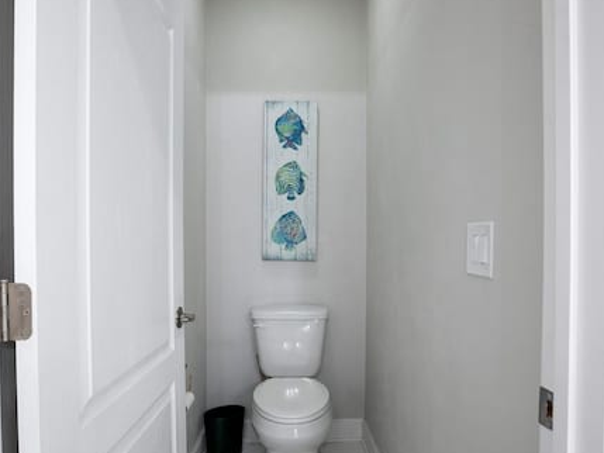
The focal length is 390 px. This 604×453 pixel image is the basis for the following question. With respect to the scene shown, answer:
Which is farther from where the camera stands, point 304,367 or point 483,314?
point 304,367

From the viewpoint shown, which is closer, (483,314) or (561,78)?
(561,78)

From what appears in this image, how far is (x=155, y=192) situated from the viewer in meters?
1.03

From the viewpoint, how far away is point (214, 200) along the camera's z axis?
7.38 ft

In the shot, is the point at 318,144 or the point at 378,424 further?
the point at 318,144

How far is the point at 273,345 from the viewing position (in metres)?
2.03

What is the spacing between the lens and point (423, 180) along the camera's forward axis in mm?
1334

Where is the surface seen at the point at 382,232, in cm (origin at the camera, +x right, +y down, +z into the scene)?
(38, 3, 189)

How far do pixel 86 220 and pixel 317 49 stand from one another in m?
1.95

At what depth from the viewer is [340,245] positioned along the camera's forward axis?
228cm

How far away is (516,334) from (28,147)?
0.93 m

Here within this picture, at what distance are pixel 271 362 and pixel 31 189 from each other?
167 centimetres

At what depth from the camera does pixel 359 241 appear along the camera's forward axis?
7.51 ft

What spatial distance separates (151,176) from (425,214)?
33.3 inches

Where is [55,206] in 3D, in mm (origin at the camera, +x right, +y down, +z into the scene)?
(-395, -32, 617)

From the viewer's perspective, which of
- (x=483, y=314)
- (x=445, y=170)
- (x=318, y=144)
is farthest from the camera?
(x=318, y=144)

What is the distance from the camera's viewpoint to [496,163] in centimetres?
88

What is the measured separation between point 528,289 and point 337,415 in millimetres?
1784

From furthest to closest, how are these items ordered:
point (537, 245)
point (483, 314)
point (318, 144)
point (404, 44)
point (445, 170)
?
point (318, 144)
point (404, 44)
point (445, 170)
point (483, 314)
point (537, 245)

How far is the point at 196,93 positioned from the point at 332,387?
178 cm

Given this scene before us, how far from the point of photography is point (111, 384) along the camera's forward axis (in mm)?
772

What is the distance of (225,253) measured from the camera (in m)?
2.24

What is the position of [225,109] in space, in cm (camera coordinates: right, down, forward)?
(-44, -67, 227)
